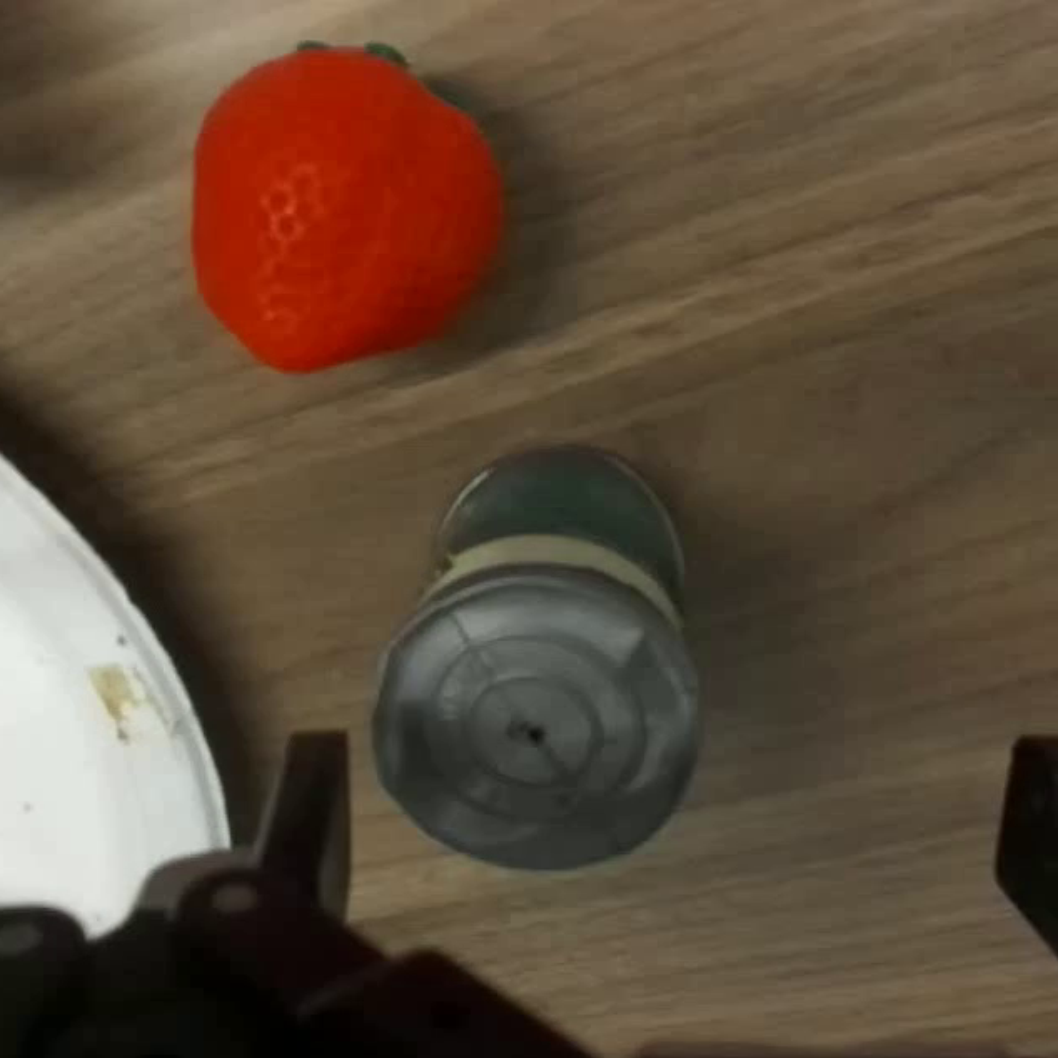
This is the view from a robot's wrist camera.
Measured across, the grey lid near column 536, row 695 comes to 4 cm.
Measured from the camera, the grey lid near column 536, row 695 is 16 cm away.
